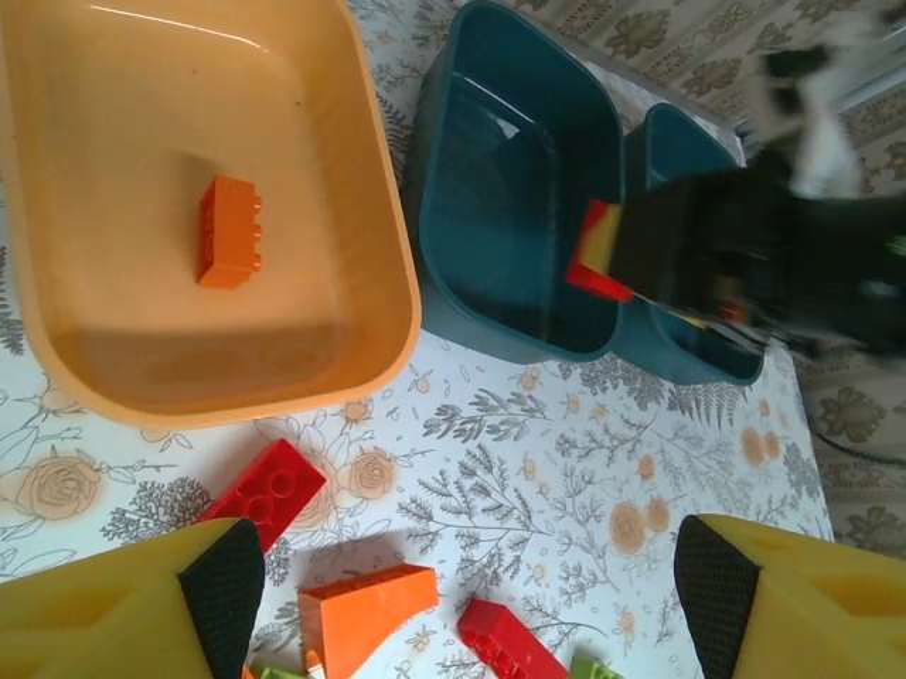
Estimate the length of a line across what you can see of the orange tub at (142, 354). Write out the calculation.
Real size ≈ 16.7 cm
Opposite edges: (11, 224), (393, 181)
Size in the image = sqrt((393 - 11)^2 + (224 - 181)^2) = 384 px
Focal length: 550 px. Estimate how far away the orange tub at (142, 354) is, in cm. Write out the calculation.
Distance = focal length * real size / size in the image = 550 * 16.7 / 384 = 23.9 cm
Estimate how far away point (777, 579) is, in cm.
6.7
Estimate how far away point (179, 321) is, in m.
0.274
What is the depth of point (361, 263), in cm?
32.0
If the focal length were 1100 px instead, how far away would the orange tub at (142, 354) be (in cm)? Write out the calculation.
Distance = focal length * real size / size in the image = 1100 * 16.7 / 384 = 47.8 cm
